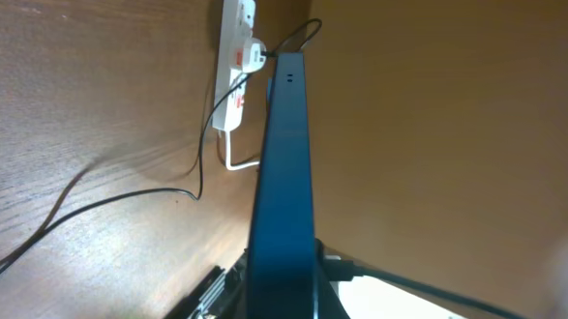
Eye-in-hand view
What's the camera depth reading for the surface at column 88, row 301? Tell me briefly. 36.9 centimeters or so.
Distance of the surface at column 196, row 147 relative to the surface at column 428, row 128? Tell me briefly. My estimate is 54.9 centimeters.
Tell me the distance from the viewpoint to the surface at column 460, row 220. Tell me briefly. It's roughly 76.2 centimeters from the lens.
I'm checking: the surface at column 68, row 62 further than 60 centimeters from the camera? nope
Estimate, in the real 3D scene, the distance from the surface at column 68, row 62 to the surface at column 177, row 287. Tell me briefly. Roughly 42.2 centimeters in a straight line.
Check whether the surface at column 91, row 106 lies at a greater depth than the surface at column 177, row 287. nope
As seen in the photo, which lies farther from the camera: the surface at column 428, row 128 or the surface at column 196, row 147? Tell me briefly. The surface at column 428, row 128, it's more distant.
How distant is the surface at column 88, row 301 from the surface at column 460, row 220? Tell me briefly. It comes to 77.3 centimeters.
